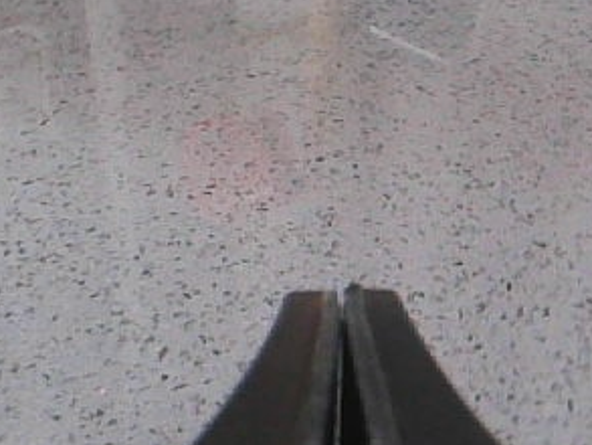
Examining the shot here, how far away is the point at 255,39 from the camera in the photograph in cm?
36.5

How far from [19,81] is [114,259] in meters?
0.10

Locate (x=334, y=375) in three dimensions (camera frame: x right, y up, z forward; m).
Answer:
(0.004, -0.014, 0.094)

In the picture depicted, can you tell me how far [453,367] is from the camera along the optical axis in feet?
0.81

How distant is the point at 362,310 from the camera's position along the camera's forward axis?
4.21 inches

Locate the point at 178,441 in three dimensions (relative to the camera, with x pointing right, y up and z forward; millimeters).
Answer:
(-26, -48, 229)

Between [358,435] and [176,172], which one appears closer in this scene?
[358,435]

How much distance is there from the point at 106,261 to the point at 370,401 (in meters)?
0.19

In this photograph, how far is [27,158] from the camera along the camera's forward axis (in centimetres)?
30.7

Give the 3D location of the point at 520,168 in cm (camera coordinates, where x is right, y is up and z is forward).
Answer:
(7.0, 1.7, 30.8)

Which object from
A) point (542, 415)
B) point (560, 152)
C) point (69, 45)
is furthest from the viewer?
point (69, 45)

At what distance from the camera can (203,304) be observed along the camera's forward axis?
0.26m

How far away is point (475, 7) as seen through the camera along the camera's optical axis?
39.0 centimetres

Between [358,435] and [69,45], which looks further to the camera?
[69,45]

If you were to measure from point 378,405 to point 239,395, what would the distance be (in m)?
0.01

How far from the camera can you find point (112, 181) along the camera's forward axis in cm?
30.0

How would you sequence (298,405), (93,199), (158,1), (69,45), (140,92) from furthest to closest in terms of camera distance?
(158,1), (69,45), (140,92), (93,199), (298,405)

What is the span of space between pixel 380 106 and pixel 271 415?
255mm

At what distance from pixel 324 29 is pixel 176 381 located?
0.578 ft

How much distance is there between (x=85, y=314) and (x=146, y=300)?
0.050ft

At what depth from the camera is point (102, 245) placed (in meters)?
0.28

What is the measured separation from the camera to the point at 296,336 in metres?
0.10

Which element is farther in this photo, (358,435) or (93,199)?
(93,199)
